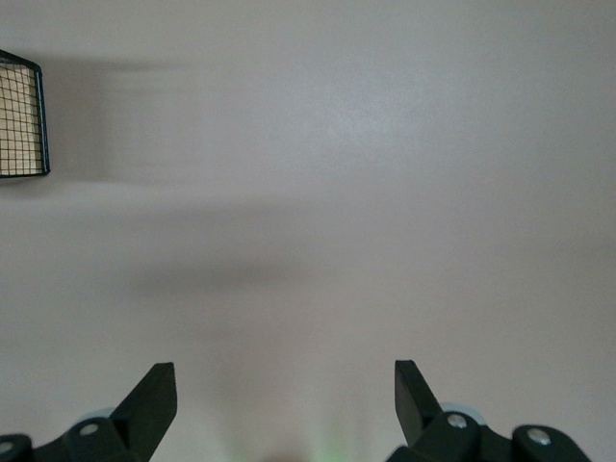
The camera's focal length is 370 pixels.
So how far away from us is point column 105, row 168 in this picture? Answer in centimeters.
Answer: 56 cm
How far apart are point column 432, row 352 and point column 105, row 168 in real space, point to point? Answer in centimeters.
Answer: 60 cm
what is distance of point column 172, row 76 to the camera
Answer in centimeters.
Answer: 54 cm
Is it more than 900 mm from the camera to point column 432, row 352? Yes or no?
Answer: no
